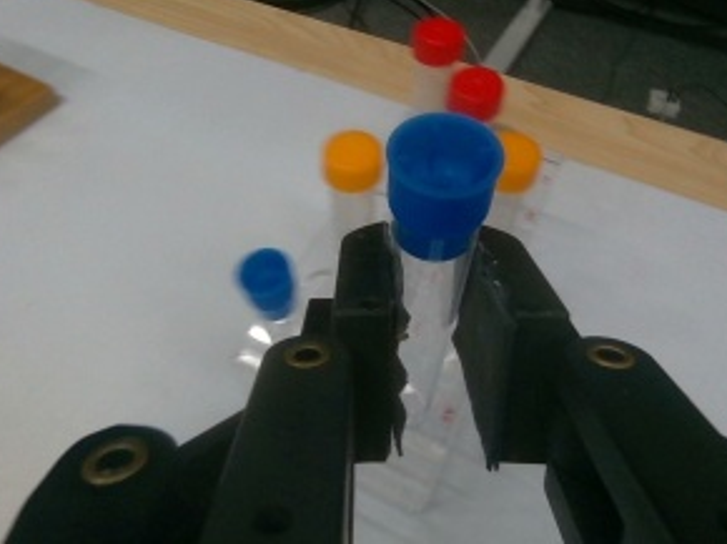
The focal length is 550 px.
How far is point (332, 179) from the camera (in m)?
0.182
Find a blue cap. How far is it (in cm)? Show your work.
Location: (444, 149)
Opposite edges: (444, 114), (444, 259)
Size in the image = 259 − 114 = 145 px
Physical size ≈ 2.1 cm
Distance from the camera = focal length × physical size / size in the image = 550 × 2.1 / 145 = 8.0 cm
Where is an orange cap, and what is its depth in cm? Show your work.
Location: (352, 156)
Opposite edges: (353, 131), (353, 191)
Size in the image = 191 − 131 = 60 px
Physical size ≈ 2.1 cm
Distance from the camera = focal length × physical size / size in the image = 550 × 2.1 / 60 = 19.2 cm
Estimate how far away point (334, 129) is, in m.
0.370
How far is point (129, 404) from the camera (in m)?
0.249
